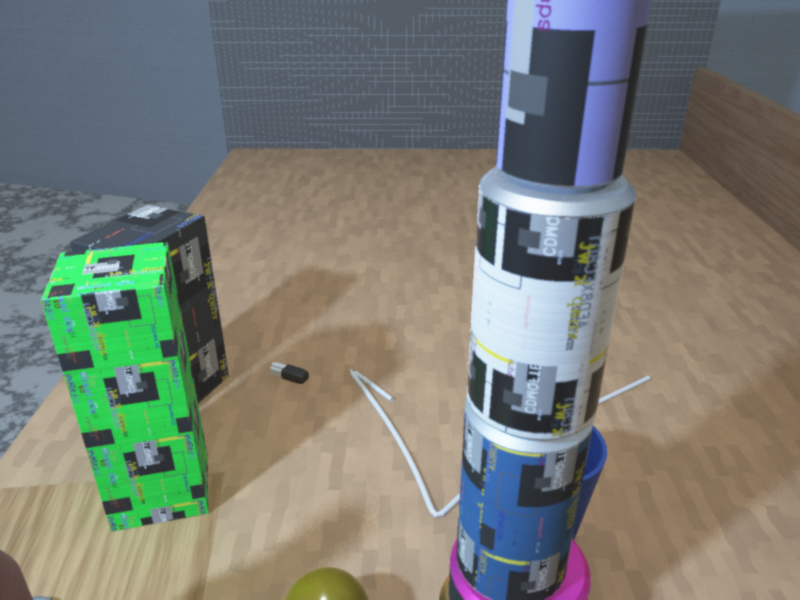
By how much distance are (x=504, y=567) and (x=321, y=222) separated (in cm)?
75.1

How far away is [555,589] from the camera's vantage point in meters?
0.384

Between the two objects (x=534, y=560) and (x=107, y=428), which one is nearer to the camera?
(x=534, y=560)

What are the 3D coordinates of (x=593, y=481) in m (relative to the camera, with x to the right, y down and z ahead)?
(0.128, 0.121, 0.447)

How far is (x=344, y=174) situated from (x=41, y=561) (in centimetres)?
87.4

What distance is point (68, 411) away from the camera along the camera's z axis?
0.645 metres

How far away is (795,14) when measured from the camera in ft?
7.037

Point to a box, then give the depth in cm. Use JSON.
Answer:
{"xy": [130, 381], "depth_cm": 45.9}

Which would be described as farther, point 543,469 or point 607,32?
point 543,469

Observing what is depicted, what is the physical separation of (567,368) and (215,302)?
0.430 m

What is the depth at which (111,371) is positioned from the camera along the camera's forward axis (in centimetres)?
45.1

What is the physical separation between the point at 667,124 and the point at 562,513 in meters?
1.191

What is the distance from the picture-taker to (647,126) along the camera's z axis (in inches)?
53.24

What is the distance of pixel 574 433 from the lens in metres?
0.322

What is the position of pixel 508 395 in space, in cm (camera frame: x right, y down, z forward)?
(5.0, 4.4, 31.2)

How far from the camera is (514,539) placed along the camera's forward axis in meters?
0.354

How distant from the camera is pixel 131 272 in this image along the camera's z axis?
447 mm
